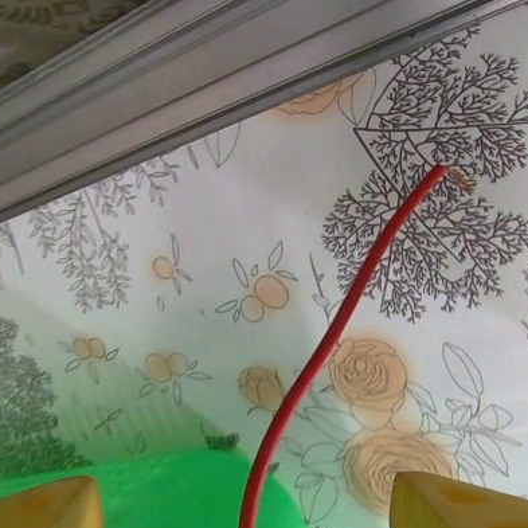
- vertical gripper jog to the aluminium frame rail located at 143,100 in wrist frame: up: 5.8 cm
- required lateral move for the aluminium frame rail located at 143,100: left
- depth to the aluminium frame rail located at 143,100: 18.5 cm
